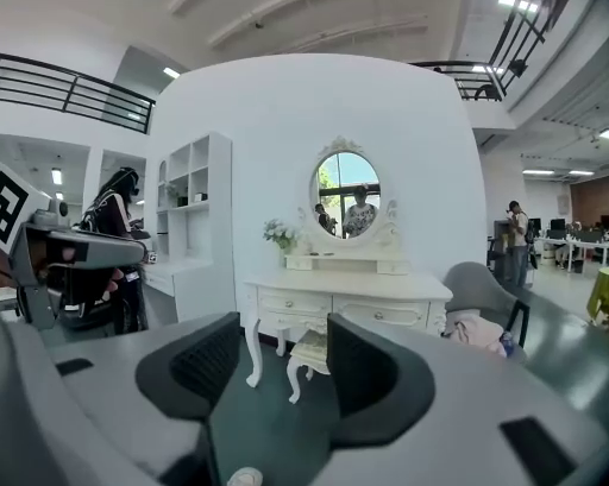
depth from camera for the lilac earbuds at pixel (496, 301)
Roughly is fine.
Not visible
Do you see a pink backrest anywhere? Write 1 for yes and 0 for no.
0
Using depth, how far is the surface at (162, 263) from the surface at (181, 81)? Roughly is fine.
257 cm
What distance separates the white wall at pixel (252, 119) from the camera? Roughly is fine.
126 cm
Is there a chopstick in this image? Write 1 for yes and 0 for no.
0
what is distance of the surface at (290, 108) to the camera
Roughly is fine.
114 cm
